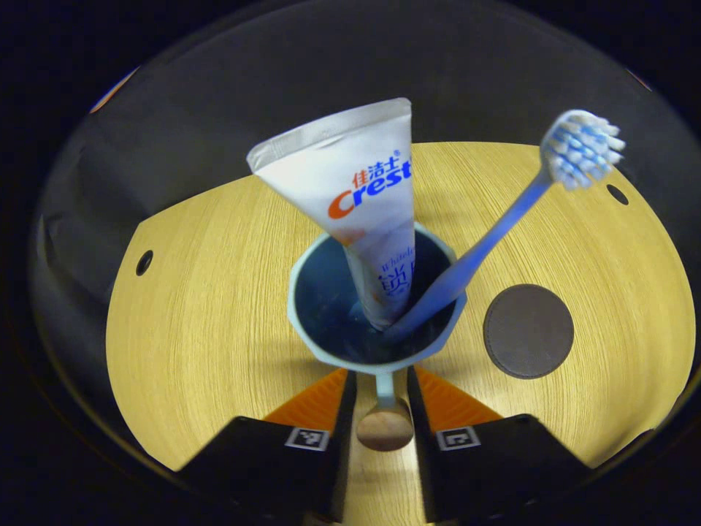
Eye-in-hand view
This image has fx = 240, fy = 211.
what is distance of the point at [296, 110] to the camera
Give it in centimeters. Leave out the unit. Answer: 22.6
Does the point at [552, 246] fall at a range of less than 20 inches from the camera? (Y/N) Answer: Y
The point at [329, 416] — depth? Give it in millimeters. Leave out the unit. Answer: 80
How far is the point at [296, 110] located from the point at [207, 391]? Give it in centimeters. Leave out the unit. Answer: 42.9
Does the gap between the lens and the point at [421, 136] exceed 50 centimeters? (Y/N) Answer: N
